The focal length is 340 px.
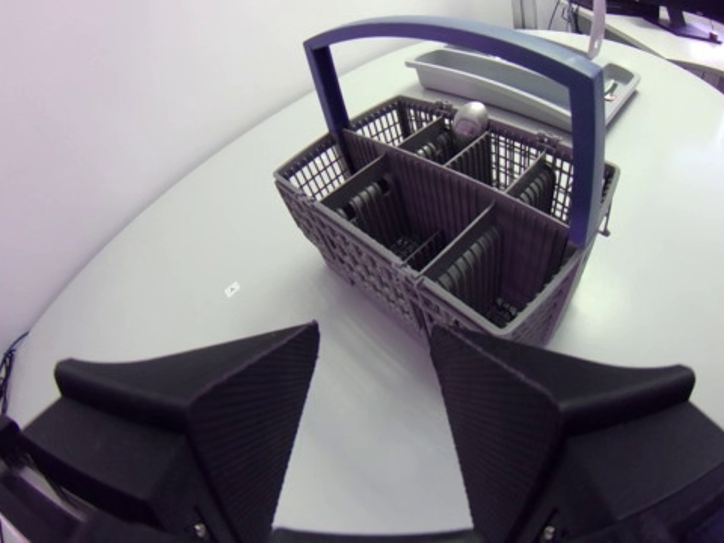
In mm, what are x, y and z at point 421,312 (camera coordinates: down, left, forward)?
(25, -35, 201)

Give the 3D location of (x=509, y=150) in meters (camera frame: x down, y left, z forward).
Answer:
(-0.095, -0.116, 0.240)

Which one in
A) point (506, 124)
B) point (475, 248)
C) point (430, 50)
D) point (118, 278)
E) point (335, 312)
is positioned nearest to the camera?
point (475, 248)

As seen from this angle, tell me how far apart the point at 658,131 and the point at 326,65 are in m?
0.48

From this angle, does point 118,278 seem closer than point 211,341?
No

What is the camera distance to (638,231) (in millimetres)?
260

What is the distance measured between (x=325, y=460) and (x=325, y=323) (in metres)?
0.12

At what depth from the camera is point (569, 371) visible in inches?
2.06

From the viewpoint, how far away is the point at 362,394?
10.12 inches

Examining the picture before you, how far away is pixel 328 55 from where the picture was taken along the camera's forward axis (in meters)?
0.22

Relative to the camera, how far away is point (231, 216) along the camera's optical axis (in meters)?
0.46

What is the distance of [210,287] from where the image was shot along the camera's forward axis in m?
0.38

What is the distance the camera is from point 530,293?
0.22 m

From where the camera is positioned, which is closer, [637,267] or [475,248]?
[475,248]

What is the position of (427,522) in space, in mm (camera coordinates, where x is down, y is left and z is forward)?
(172, -42, 183)

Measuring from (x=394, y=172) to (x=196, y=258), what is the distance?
30.3 centimetres

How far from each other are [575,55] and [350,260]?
19.1 centimetres

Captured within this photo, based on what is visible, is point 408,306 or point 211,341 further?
point 211,341

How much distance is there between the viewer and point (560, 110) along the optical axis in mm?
349

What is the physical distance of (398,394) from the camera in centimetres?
24.9

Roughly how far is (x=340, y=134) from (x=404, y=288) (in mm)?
163

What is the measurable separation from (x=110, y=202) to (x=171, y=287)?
0.31 meters

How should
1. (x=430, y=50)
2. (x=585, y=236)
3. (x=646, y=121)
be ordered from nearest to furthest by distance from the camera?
(x=585, y=236) < (x=646, y=121) < (x=430, y=50)
